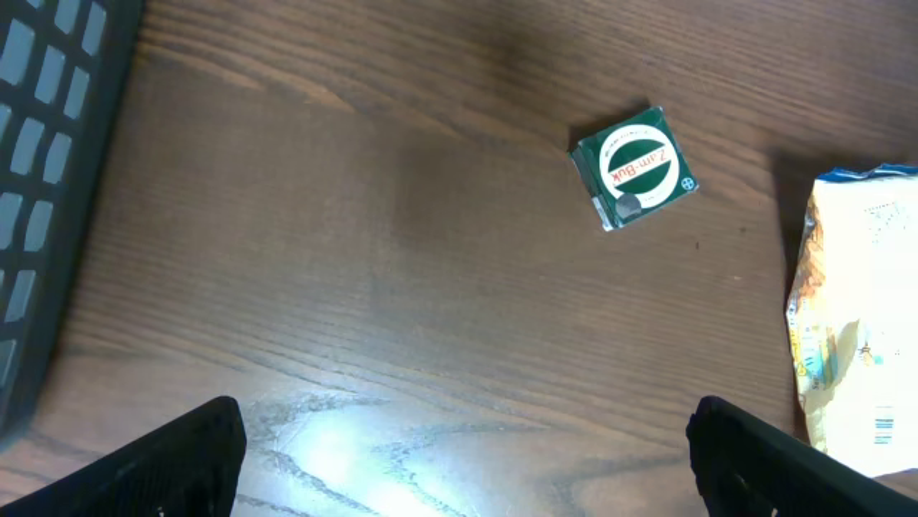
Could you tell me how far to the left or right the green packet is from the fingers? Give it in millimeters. Around 112 mm to the right.
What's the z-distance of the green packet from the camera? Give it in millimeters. 306 mm from the camera.
